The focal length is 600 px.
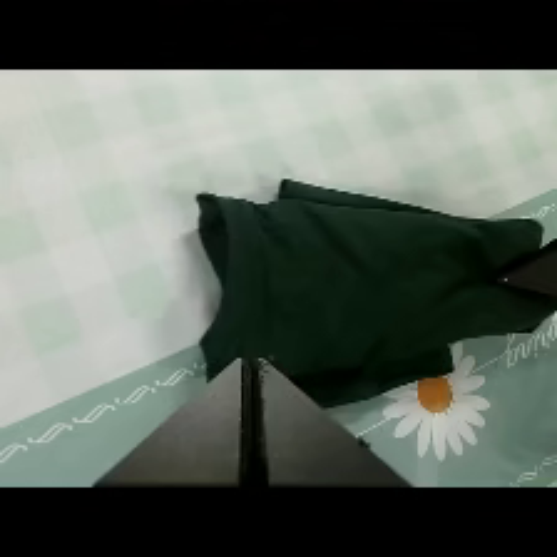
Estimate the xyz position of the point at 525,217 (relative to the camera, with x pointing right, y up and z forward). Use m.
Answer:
(0.299, 0.079, 0.668)

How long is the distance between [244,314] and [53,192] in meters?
0.19

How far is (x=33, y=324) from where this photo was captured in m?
0.47

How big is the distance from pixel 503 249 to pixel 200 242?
29.5 cm

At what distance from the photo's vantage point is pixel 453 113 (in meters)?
0.67

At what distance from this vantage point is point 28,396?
454mm

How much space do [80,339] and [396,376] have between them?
28.5cm

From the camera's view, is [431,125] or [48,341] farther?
[431,125]

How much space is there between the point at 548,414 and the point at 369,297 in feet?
0.79

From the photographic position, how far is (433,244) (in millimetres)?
571

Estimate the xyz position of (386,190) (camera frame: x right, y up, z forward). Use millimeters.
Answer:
(131, 101, 614)

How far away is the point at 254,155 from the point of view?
22.49 inches

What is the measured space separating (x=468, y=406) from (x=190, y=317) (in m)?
0.29

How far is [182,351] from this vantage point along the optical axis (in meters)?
0.50

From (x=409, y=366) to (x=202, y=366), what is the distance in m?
0.20

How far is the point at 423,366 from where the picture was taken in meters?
0.57

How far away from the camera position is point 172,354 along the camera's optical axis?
50.0cm

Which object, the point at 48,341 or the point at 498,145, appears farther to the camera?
the point at 498,145

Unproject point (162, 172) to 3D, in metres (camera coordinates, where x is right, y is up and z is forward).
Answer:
(-0.086, 0.104, 0.535)

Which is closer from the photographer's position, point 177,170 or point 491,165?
point 177,170

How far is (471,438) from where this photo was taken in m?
0.58
